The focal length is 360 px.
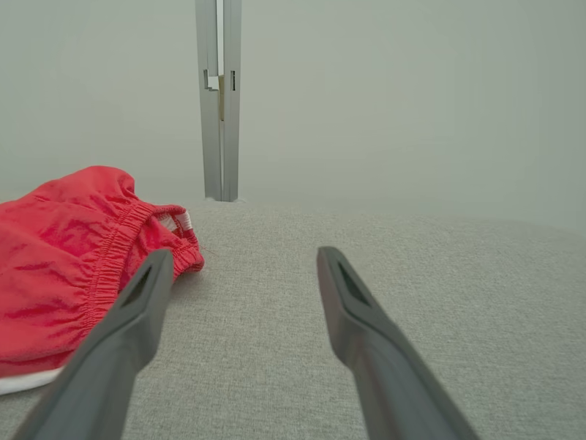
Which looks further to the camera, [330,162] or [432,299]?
[330,162]

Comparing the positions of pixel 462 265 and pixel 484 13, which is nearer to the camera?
pixel 462 265

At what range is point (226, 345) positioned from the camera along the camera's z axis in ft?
0.82

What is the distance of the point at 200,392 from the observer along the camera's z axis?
215 mm

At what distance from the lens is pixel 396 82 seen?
69.0 centimetres

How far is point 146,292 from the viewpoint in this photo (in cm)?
8.7

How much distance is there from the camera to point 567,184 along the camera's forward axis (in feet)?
2.55

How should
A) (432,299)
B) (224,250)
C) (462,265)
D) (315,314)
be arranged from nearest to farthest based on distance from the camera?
1. (315,314)
2. (432,299)
3. (224,250)
4. (462,265)

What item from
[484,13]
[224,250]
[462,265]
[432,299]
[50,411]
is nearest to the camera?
[50,411]

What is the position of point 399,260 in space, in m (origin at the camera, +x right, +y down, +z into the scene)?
(0.102, 0.040, 0.377)

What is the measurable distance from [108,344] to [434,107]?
740mm

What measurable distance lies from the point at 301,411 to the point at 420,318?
0.431 feet

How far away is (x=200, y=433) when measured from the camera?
195 millimetres

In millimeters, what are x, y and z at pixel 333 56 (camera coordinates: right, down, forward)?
(70, -289, 669)

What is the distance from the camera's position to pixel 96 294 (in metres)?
0.21

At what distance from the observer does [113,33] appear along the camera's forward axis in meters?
0.64

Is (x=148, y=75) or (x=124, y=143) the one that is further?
(x=124, y=143)

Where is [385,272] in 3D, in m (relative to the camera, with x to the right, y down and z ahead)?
(0.084, 0.049, 0.353)

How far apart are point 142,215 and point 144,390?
12.4cm

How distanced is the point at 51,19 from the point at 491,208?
3.078ft

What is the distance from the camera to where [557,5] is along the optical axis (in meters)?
0.64

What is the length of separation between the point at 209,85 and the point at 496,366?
628 millimetres

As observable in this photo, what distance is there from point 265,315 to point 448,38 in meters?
0.61
